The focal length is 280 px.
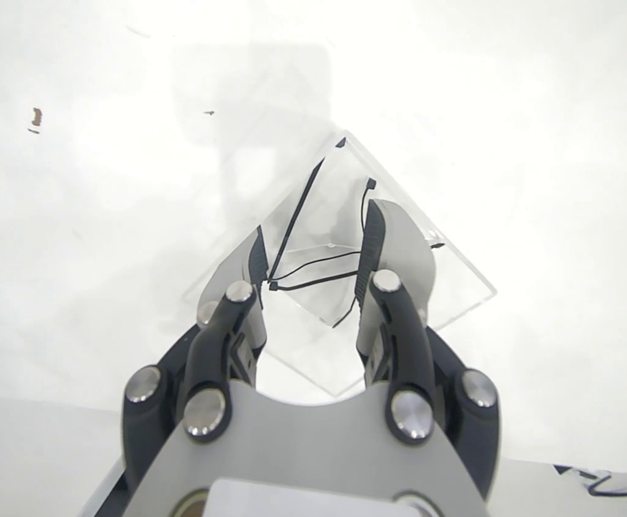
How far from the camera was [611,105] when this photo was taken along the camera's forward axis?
11.5 cm

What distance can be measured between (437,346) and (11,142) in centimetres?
19.6

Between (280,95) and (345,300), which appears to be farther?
(345,300)

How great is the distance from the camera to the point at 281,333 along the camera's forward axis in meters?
0.191

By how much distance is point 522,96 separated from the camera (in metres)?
0.112

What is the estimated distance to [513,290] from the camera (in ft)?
0.569

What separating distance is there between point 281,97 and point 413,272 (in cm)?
9.0

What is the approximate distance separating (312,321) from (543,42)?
181 millimetres

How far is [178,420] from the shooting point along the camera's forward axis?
0.070m

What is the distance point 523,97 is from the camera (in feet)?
0.368

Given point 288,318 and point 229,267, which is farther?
point 288,318

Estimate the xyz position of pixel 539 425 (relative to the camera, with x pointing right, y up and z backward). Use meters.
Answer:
(0.192, -0.139, -0.258)

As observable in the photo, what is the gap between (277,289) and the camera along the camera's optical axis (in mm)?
167

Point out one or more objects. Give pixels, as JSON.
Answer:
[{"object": "thin black zip tie", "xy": [294, 219]}, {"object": "clear tray", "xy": [453, 278]}]

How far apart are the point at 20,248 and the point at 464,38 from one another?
0.798 feet

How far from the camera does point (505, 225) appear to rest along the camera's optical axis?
14.8 centimetres

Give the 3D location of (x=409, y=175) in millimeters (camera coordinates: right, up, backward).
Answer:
(48, 42, -131)

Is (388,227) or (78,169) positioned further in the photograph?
(78,169)
